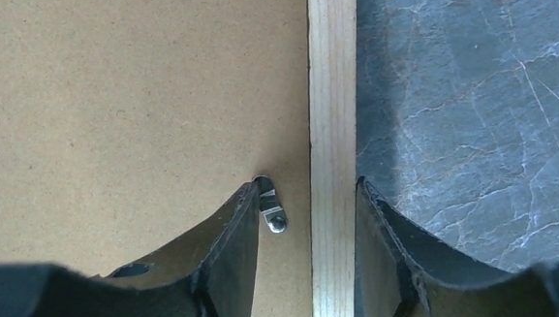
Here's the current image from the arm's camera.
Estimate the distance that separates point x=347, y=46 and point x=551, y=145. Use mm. roughly 85mm
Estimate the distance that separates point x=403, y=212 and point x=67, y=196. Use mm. roughly 129mm
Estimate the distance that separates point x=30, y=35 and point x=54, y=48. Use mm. roughly 10mm
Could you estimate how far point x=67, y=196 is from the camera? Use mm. Its depth is about 167mm.
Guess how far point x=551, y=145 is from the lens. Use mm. Around 146mm.
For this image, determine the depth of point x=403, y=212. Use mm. That's 159mm.
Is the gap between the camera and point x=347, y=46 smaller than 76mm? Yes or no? No
